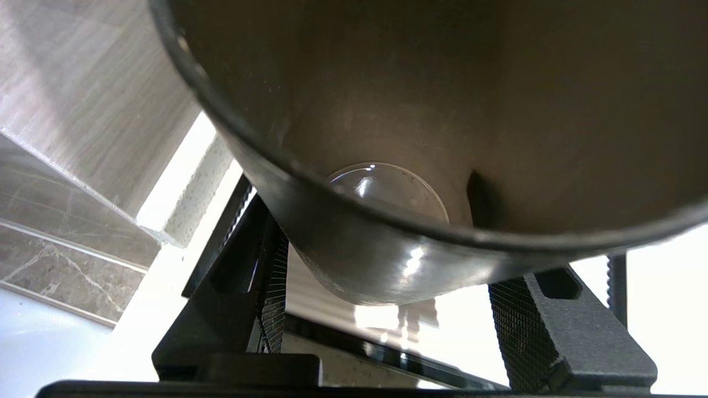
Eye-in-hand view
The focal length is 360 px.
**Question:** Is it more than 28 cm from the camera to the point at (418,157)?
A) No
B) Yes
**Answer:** A

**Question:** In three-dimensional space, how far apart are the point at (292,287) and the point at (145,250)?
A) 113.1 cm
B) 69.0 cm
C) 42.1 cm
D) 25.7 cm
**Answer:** C

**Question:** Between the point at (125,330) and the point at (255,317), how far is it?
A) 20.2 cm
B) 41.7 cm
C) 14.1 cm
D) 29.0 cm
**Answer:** A

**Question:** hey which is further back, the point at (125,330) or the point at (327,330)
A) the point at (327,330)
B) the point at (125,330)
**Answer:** B

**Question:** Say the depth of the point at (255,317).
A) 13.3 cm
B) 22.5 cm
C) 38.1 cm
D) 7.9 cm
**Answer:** D

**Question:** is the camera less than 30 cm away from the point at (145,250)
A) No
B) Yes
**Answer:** A

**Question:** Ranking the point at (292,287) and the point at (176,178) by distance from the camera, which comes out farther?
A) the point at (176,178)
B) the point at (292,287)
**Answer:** A

